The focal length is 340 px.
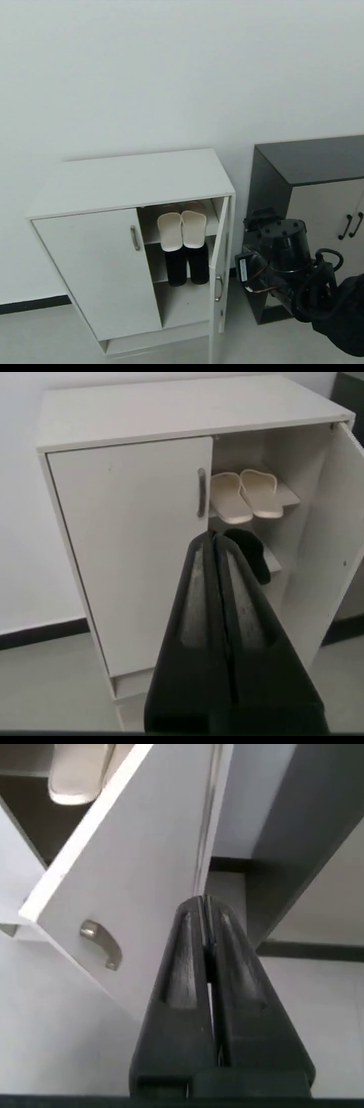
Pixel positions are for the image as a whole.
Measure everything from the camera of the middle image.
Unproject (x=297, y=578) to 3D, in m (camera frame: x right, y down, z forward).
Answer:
(0.271, 0.058, 0.787)

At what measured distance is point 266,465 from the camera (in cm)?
81.4

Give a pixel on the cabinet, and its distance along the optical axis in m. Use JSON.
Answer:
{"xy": [126, 503], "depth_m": 0.507}

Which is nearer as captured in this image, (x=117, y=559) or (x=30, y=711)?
(x=117, y=559)

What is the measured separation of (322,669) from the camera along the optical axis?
98.5 centimetres

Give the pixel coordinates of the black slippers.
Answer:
(257,556)

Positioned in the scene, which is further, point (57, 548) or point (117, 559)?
point (57, 548)

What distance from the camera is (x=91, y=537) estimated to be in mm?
529

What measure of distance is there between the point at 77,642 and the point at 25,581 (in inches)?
10.19

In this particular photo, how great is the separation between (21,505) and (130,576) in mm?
336

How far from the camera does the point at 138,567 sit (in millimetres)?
597

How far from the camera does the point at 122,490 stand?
1.616 feet

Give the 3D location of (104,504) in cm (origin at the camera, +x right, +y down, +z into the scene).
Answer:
(-11.4, -7.3, 49.8)

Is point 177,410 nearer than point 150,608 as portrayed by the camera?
Yes

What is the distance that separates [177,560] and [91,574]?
153mm

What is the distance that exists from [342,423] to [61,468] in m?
0.436

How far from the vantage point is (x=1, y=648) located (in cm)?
101.2

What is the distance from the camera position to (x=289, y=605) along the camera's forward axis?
84.2 cm

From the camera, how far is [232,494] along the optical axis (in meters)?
0.667
